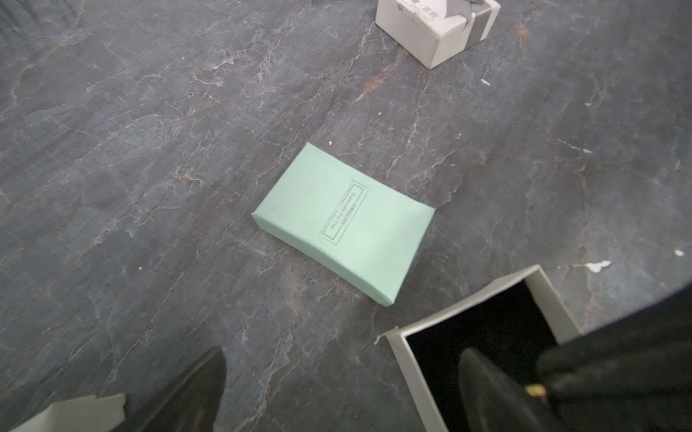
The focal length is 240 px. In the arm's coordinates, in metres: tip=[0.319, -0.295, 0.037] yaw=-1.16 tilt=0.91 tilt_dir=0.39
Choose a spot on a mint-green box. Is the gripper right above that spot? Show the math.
Mint-green box: pixel (356, 225)
Spot straight below the gripper: (342, 351)
Offset right in the image ~ 0.007 m
Offset up in the image ~ 0.053 m
Image right, in the arm's axes = (cos(yaw), sin(yaw)) = (cos(-1.16), sin(-1.16)) = (0.399, -0.917)
Image up, in the arm's axes = (-sin(yaw), cos(yaw)) = (0.917, 0.399)
Move = offset right * image right + offset up * image up = 0.007 * (0.399, -0.917) + 0.053 * (0.917, 0.399) = (0.051, 0.015) m
New position = tip + move = (0.319, -0.295) + (0.051, 0.015) = (0.370, -0.280) m
Length of the move = sqrt(0.051**2 + 0.015**2) = 0.053 m
Lined up (within 0.02 m)? 0.053 >= 0.02, so no
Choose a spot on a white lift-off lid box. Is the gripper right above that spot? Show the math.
White lift-off lid box: pixel (426, 24)
Spot straight below the gripper: (342, 351)
Offset right in the image ~ 0.067 m
Offset up in the image ~ 0.217 m
Image right, in the arm's axes = (cos(yaw), sin(yaw)) = (cos(-1.16), sin(-1.16)) = (0.399, -0.917)
Image up, in the arm's axes = (-sin(yaw), cos(yaw)) = (0.917, 0.399)
Move = offset right * image right + offset up * image up = 0.067 * (0.399, -0.917) + 0.217 * (0.917, 0.399) = (0.226, 0.025) m
New position = tip + move = (0.319, -0.295) + (0.226, 0.025) = (0.545, -0.270) m
Length of the move = sqrt(0.226**2 + 0.025**2) = 0.227 m
Lined up (within 0.02 m)? 0.227 >= 0.02, so no
